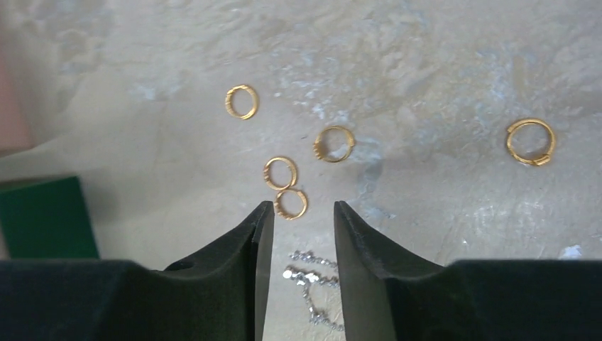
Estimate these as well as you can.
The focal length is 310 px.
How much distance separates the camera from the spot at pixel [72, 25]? 22.5 cm
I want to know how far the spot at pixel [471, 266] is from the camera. 3.4 cm
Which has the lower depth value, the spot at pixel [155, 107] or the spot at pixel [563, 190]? the spot at pixel [563, 190]
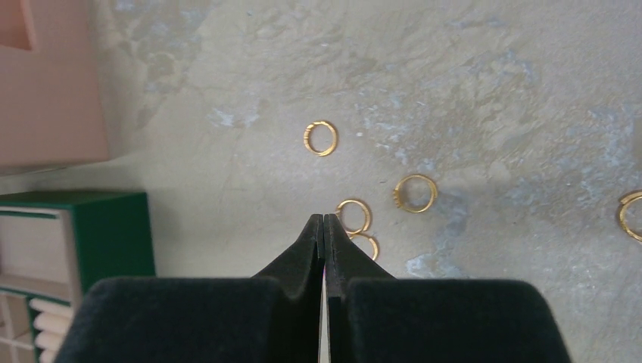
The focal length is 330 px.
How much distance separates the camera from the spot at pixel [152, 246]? 27.7 cm
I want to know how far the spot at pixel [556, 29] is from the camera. 15.1 cm
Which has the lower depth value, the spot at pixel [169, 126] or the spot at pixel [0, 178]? the spot at pixel [169, 126]
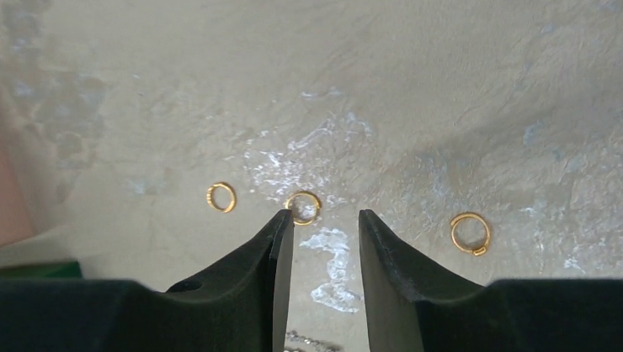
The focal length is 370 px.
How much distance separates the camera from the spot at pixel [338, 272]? 24.0 cm
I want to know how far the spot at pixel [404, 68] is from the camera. 20.3 cm
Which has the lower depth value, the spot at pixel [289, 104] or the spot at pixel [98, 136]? the spot at pixel [289, 104]
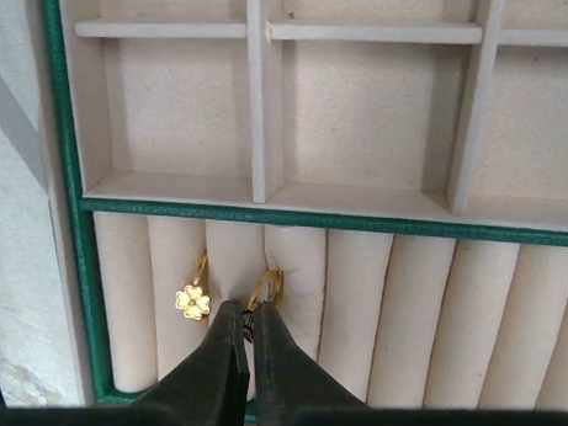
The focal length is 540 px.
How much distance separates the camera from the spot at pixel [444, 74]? 13.5 cm
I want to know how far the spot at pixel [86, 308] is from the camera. 15.0 cm
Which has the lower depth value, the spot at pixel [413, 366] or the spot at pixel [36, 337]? the spot at pixel [413, 366]
